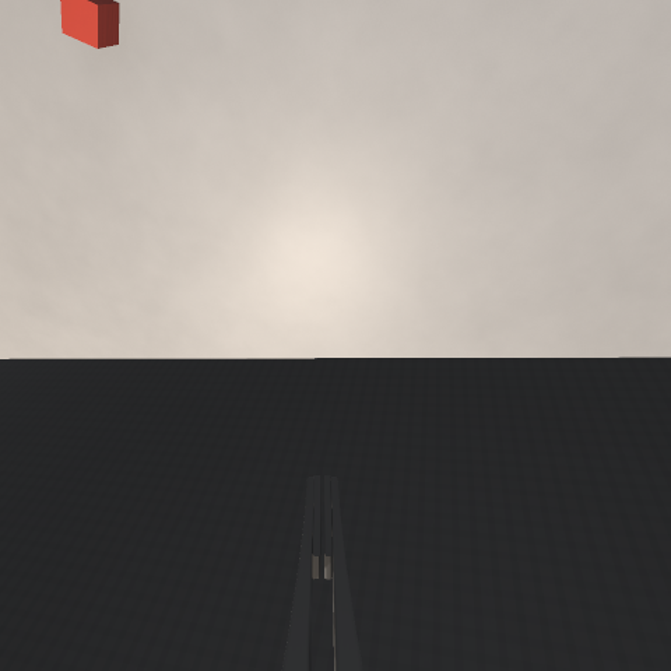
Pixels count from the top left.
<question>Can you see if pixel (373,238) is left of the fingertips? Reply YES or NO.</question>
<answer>NO</answer>
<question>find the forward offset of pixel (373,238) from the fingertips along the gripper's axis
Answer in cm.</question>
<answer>about 25.5 cm</answer>
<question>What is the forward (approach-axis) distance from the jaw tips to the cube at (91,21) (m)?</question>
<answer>about 0.232 m</answer>
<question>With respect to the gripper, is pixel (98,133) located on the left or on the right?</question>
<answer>left</answer>
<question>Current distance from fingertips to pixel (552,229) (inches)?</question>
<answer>about 11.2 in</answer>
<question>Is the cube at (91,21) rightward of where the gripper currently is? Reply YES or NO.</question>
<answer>NO</answer>
